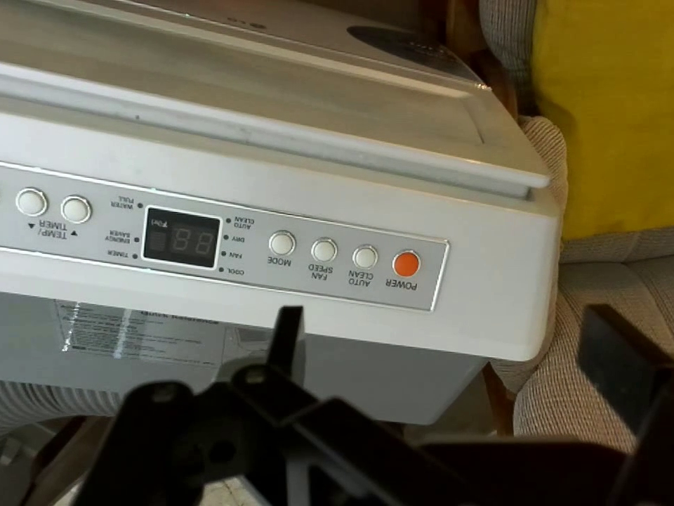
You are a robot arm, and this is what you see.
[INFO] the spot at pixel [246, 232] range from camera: 30.4cm
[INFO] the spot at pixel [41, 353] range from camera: 36.7cm
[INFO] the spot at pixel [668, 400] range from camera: 9.6cm
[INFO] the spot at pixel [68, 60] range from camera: 29.5cm
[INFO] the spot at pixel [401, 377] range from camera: 38.7cm
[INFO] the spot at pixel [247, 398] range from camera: 10.8cm
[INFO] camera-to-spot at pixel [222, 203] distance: 29.8cm
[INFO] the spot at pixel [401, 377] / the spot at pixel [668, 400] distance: 29.9cm
